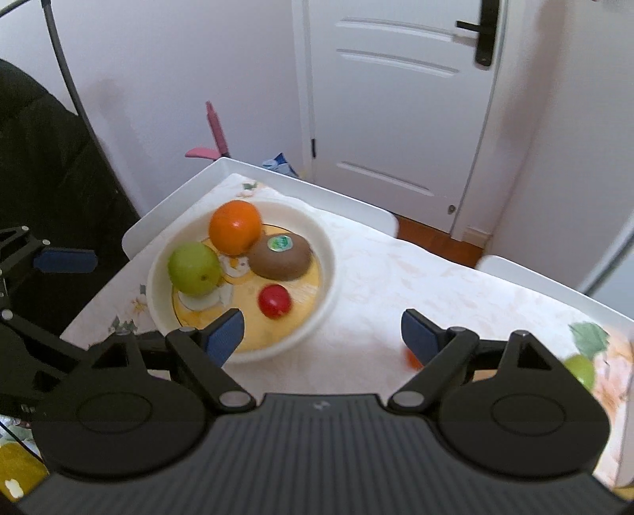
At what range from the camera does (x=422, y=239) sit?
1.357 metres

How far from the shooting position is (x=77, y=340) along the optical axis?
0.244 metres

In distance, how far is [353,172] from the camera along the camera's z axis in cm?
141.1

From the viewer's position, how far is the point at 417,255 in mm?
319

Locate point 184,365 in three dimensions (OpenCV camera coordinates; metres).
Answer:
(-0.038, 0.033, 0.071)

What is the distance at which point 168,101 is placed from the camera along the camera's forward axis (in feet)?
2.318

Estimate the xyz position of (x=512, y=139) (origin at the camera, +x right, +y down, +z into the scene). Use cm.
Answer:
(71.0, -39.2, 86.8)

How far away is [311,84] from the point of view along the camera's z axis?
117.0cm

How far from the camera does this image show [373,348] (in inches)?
9.99

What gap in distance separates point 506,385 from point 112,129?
34.12 inches

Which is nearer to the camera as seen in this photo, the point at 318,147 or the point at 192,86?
the point at 192,86

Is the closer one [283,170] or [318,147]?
[283,170]

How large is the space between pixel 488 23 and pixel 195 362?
3.560 feet

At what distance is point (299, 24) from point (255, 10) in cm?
24.2

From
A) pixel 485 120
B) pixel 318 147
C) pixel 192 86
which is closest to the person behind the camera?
pixel 192 86

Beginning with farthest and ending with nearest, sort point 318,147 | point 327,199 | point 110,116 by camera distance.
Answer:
point 318,147 > point 110,116 > point 327,199

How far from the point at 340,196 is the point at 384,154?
39.50 inches

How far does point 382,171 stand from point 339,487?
1.373 metres

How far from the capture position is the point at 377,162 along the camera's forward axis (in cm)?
129.6

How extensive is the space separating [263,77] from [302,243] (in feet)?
3.228

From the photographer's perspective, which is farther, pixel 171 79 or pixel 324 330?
pixel 171 79

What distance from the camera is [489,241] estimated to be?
121.0cm

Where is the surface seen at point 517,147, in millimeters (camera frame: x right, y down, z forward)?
(735, -368, 878)
